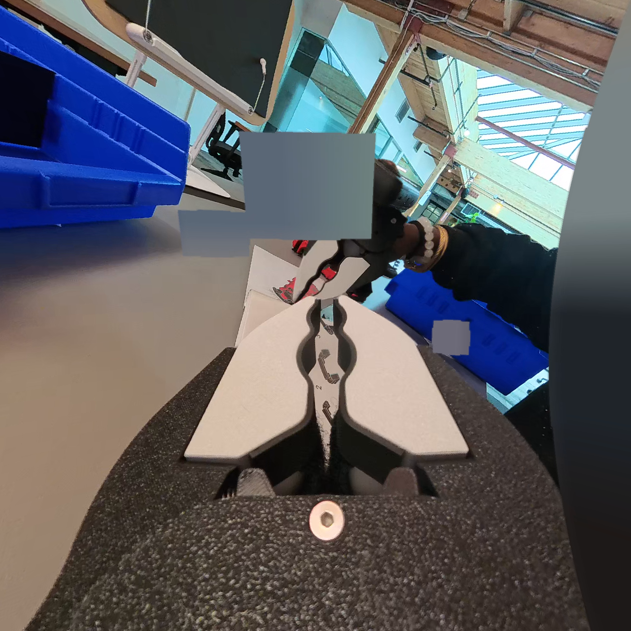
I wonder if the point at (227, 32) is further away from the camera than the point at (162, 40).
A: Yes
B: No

A

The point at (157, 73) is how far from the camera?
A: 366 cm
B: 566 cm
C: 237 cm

A

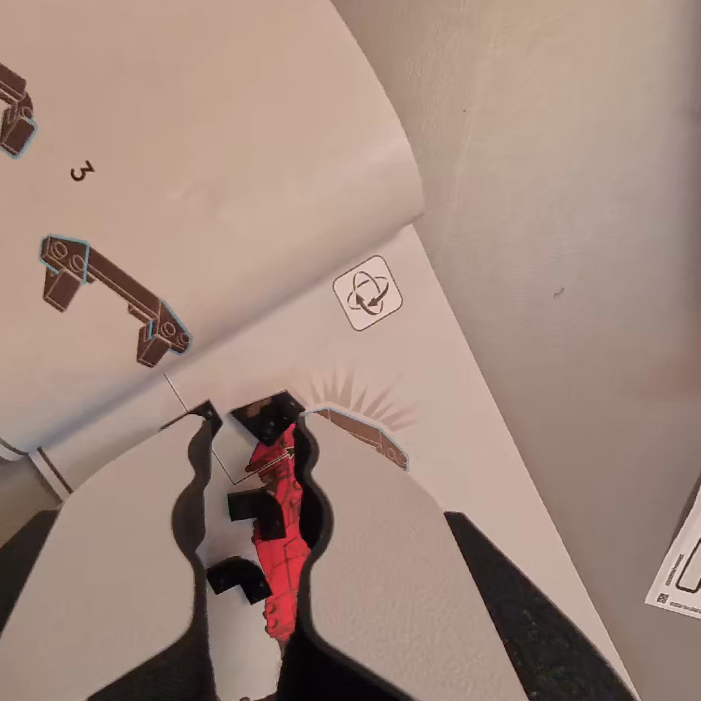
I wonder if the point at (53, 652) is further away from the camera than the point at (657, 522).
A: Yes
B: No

B

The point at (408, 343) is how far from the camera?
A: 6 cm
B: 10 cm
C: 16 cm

C

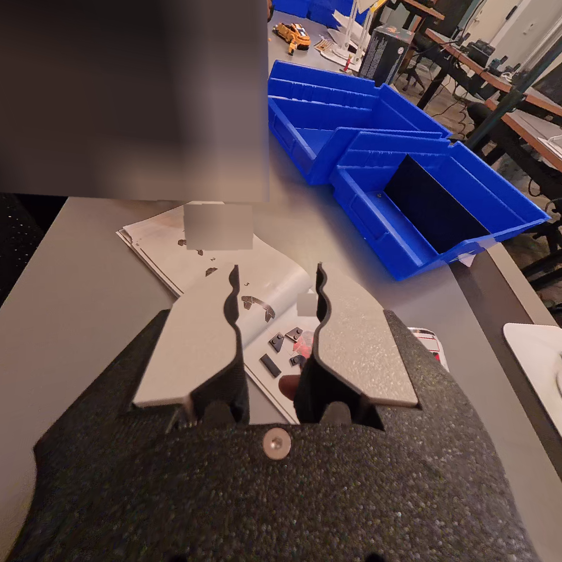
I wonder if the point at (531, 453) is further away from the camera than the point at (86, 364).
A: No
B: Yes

B

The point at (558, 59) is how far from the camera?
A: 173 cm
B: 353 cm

B

